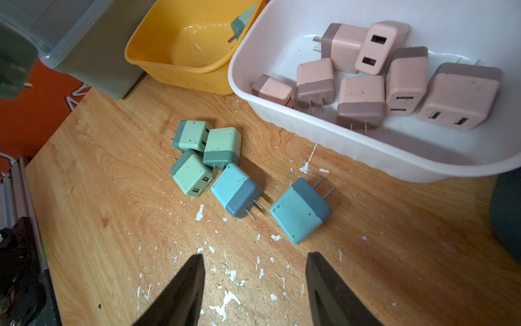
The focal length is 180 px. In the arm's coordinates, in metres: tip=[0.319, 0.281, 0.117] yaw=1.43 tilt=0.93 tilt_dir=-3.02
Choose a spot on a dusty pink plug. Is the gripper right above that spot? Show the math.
Dusty pink plug: at (268, 87)
Going straight down, the gripper lands at: (289, 256)
Gap right in the picture ≈ -0.004 m
Gap up in the picture ≈ 0.161 m
Picture right, in the arm's axes = (cos(yaw), sin(yaw)) = (cos(1.43), sin(1.43)) = (0.140, 0.990)
Picture up, in the arm's axes = (-sin(yaw), cos(yaw)) = (-0.990, 0.140)
Move = gap right × picture right + gap up × picture up = -0.004 × (0.140, 0.990) + 0.161 × (-0.990, 0.140) = (-0.160, 0.019) m
New position = tip + move = (0.319, 0.281) + (-0.160, 0.019) = (0.159, 0.300) m
Length of the move = √((-0.160)² + 0.019²) = 0.161 m
Lined up (within 0.02 m)? 0.161 ≥ 0.02, so no
